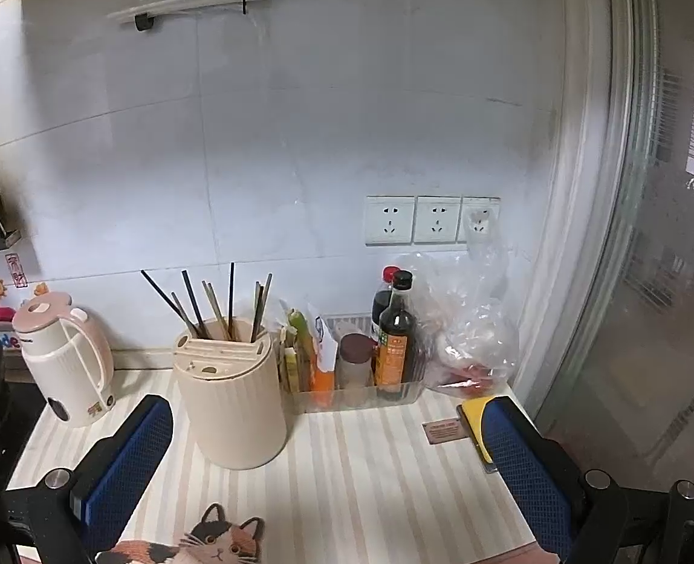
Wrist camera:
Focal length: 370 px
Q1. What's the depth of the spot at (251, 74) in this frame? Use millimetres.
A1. 483

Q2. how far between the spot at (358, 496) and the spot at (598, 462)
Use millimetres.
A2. 482

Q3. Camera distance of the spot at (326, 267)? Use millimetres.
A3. 667

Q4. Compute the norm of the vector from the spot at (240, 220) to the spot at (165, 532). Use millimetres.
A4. 513

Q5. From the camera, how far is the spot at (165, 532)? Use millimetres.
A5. 403

